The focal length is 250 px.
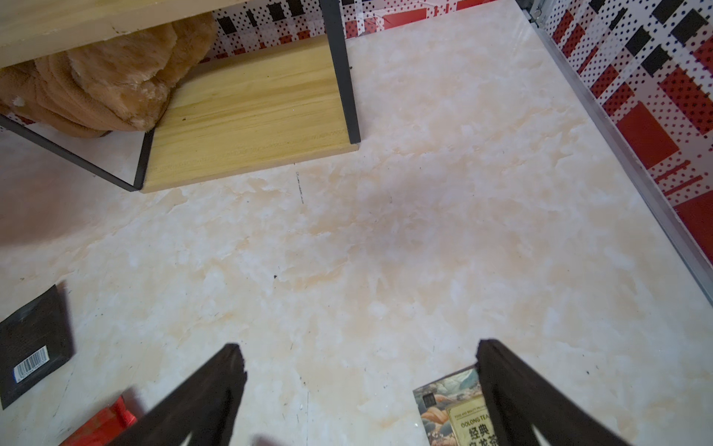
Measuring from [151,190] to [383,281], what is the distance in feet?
1.058

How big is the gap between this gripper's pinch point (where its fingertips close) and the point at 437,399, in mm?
164

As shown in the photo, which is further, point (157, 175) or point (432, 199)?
point (157, 175)

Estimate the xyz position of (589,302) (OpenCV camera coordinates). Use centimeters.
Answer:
(20.8, 6.9, 22.4)

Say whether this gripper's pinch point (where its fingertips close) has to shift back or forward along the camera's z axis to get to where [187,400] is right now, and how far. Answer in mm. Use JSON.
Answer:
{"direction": "back", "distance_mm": 24}

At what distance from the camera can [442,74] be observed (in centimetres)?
34.3

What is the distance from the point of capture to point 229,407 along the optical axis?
9.0 cm

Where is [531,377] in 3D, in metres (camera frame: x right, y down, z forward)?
(0.053, 0.045, 0.076)

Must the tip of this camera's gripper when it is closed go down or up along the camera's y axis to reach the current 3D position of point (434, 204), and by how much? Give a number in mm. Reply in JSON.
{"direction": "up", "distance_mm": 67}

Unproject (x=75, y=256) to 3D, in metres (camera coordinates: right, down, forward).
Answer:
(-0.353, 0.042, 0.311)

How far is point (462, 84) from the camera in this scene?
1.091ft

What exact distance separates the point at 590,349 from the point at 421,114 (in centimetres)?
28.0

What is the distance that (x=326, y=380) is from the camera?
229mm

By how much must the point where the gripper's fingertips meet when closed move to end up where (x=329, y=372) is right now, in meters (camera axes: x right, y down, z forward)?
(-0.027, 0.080, 0.136)

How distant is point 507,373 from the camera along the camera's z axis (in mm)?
81

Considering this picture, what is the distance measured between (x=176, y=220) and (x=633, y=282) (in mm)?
485

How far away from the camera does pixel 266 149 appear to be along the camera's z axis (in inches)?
12.59

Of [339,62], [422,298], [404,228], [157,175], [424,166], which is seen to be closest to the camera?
[339,62]

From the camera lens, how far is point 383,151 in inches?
12.20

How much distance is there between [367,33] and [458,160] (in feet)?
0.856

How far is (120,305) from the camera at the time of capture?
280mm

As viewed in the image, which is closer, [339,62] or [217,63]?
[339,62]

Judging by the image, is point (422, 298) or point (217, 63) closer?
point (422, 298)

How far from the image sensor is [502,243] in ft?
0.828

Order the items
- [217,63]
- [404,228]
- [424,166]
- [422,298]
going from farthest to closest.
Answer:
1. [217,63]
2. [424,166]
3. [404,228]
4. [422,298]

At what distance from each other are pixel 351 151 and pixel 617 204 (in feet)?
0.931

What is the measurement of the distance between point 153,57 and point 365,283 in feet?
1.083
